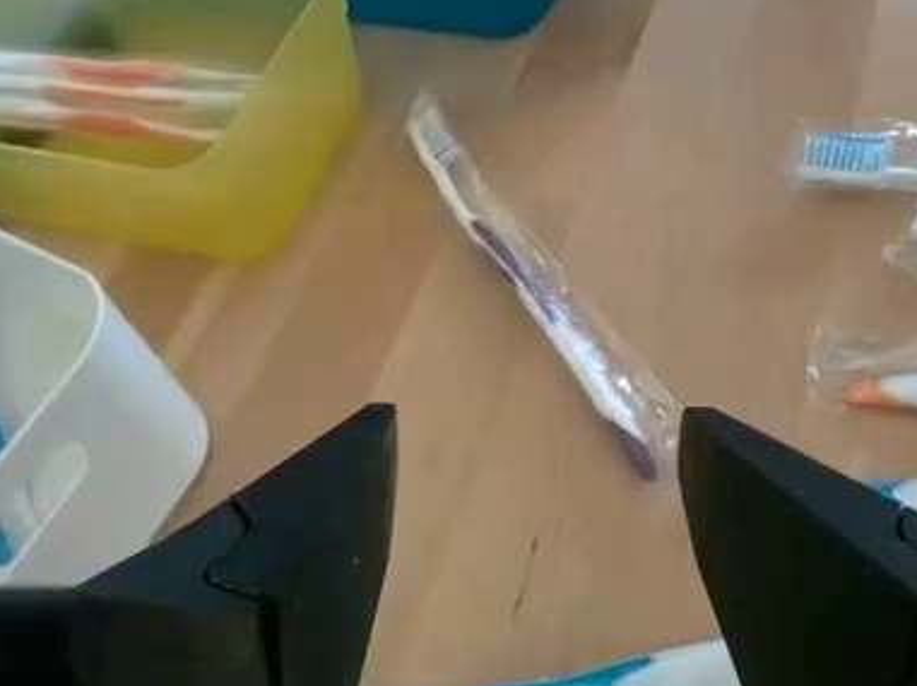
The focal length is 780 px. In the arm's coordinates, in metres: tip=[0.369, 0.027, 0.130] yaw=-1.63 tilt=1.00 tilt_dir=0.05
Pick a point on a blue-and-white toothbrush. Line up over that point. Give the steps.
Blue-and-white toothbrush: pixel (675, 679)
Going straight down, the gripper lands at: (587, 656)
Offset right in the picture ≈ 0.023 m
Offset up in the picture ≈ -0.009 m
Picture right, in the arm's axes = (cos(yaw), sin(yaw)) = (cos(-1.63), sin(-1.63)) = (-0.059, -0.998)
Picture up, in the arm's axes = (-sin(yaw), cos(yaw)) = (0.998, -0.059)
Move = offset right × picture right + offset up × picture up = 0.023 × (-0.059, -0.998) + (-0.009) × (0.998, -0.059) = (-0.010, -0.022) m
New position = tip + move = (0.369, 0.027) + (-0.010, -0.022) = (0.359, 0.005) m
Length of the move = √((-0.010)² + (-0.022)²) = 0.024 m
Already lined up (within 0.02 m)? 0.024 ≥ 0.02, so no
